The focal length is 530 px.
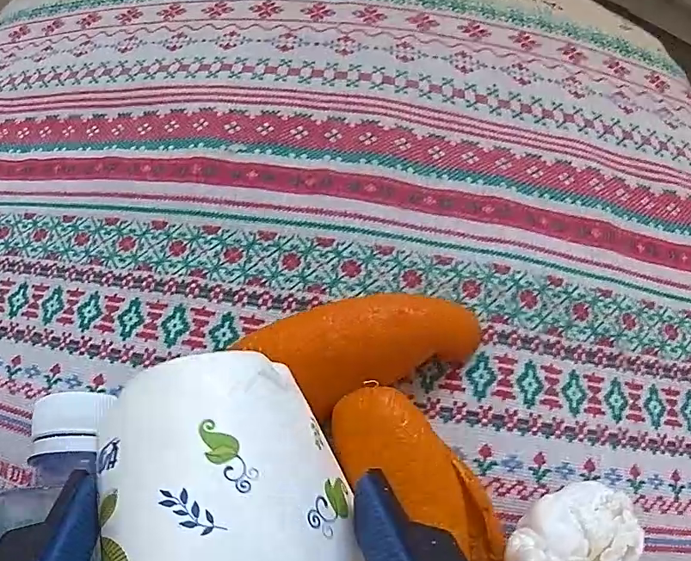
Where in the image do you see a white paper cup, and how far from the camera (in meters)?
(231, 547), 0.090 meters

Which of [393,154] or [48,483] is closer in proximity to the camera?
[48,483]

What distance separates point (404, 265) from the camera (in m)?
0.196

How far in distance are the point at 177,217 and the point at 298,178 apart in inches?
2.03

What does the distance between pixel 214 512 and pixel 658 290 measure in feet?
0.638

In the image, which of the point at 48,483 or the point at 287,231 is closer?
the point at 48,483

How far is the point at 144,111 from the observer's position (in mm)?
239

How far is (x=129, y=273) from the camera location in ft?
0.639

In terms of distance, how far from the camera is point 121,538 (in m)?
0.091

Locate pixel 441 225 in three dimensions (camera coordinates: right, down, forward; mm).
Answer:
(38, -22, 206)

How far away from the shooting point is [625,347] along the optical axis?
0.185m

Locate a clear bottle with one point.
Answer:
(68, 470)

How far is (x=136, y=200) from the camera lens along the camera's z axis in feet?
0.690

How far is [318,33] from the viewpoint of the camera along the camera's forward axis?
26.4 centimetres

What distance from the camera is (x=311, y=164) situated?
0.720 feet

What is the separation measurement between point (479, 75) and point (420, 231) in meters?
0.106

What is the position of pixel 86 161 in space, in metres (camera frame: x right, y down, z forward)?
(-0.118, -0.059, 0.224)

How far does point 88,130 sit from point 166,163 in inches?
2.26

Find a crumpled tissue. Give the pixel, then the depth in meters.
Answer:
(576,556), 0.123 meters

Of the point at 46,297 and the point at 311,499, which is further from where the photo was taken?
the point at 46,297
